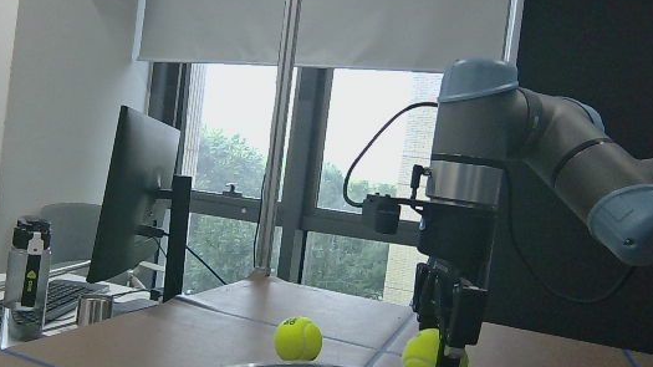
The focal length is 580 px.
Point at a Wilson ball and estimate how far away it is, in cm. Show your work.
Position in the image: (297, 337)
Endpoints: (274, 338), (321, 338)
Size in pixels = 321 - 274 = 47 px
Actual size ≈ 6.4 cm
Depth = focal length · actual size / size in pixels = 580 · 6.4 / 47 = 79.0 cm
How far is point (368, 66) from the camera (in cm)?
254.6
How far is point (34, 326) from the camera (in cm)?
97.9
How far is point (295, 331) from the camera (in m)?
0.78
